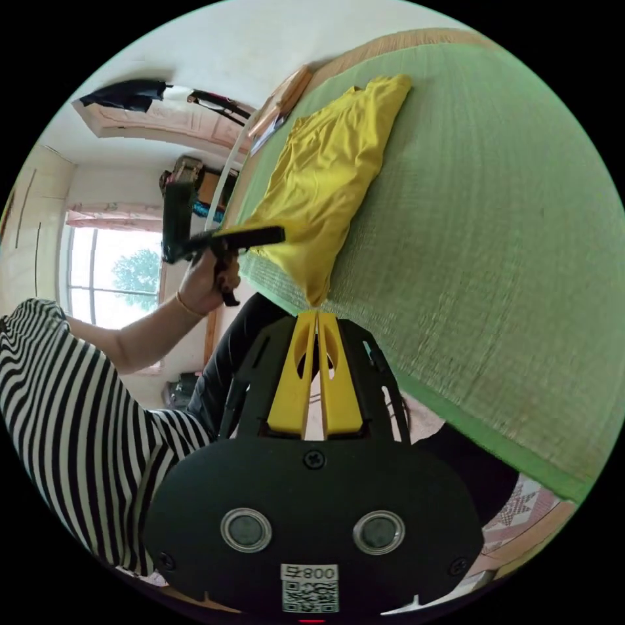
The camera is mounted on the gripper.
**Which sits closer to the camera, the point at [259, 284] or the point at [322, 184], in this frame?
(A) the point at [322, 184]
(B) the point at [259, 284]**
A

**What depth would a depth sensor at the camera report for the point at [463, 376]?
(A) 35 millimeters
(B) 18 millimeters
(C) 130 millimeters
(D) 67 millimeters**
C

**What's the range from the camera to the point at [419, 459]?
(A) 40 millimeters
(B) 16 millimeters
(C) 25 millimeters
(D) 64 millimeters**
A

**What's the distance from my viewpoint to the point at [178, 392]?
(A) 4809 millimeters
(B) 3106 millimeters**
B

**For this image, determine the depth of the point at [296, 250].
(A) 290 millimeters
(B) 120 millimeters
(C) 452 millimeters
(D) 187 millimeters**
A

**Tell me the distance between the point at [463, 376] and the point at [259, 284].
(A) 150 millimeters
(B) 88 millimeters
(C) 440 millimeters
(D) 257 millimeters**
C

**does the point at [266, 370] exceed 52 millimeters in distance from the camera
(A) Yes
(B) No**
A

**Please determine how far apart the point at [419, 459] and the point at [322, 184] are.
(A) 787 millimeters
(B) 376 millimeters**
B

